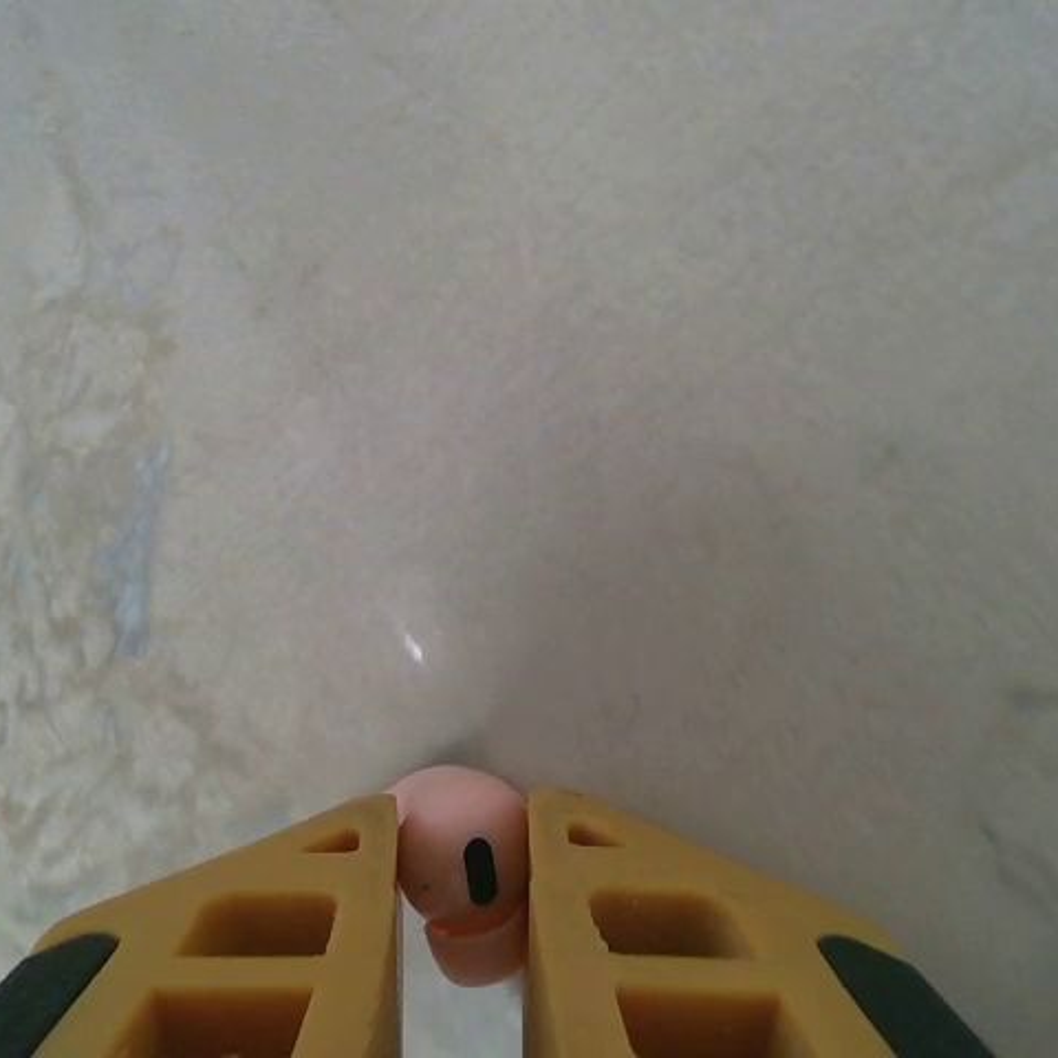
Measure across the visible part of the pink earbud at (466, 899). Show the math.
Actual size ≈ 2.3 cm
Opposite edges: (455, 769), (474, 986)
Apparent size = √((474 − 455)² + (986 − 769)²) = 218 px
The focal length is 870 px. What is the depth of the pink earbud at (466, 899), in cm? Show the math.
Depth = focal length × actual size ÷ apparent size = 870 × 2.3 ÷ 218 = 9.2 cm
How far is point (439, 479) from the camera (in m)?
0.109
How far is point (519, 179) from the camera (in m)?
0.107
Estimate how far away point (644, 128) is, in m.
0.099
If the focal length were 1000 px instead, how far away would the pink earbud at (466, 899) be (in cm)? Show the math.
Depth = focal length × actual size ÷ apparent size = 1000 × 2.3 ÷ 218 = 10.6 cm
